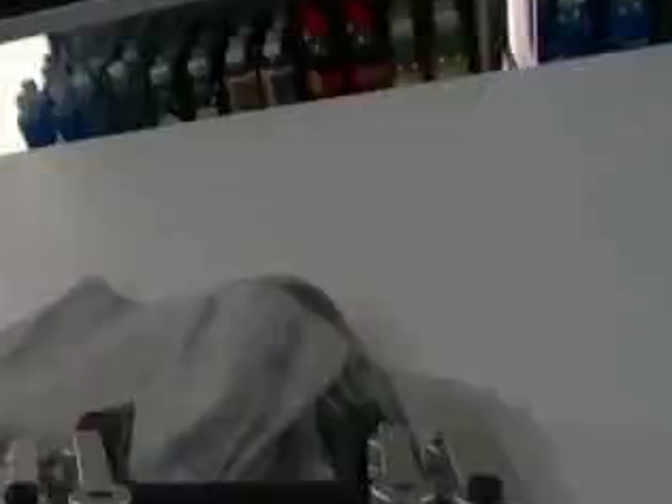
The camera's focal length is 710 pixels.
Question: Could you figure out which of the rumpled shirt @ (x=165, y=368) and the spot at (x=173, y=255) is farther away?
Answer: the spot at (x=173, y=255)

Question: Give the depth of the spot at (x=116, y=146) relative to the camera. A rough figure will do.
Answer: 49 cm

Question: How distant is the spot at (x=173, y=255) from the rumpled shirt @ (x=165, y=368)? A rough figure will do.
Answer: 9 cm

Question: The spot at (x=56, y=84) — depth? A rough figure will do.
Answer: 131 cm

